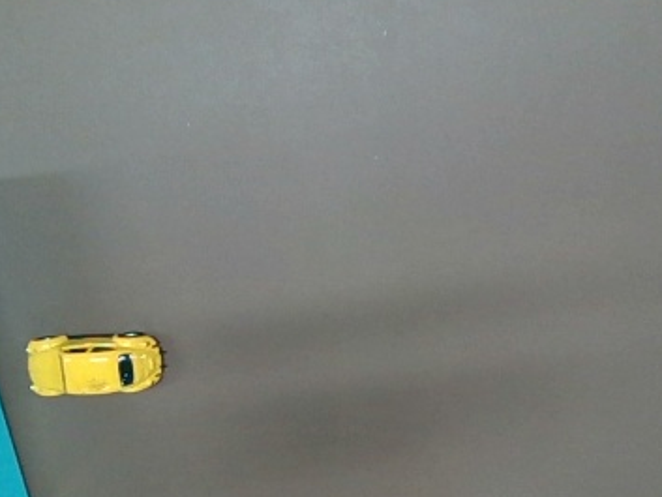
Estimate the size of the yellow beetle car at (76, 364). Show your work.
Real span ≈ 10.4 cm
Edges: (29, 367), (164, 361)
Apparent span = √((164 − 29)² + (367 − 361)²) = 135 px
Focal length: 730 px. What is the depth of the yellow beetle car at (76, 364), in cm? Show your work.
Distance from the camera = focal length × real span ÷ apparent span = 730 × 10.4 ÷ 135 = 56.2 cm
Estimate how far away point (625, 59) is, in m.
0.55
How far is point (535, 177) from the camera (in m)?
0.57
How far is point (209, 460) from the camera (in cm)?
61.4
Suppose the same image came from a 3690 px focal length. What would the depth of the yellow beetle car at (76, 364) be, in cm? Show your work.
Distance from the camera = focal length × real span ÷ apparent span = 3690 × 10.4 ÷ 135 = 284.3 cm
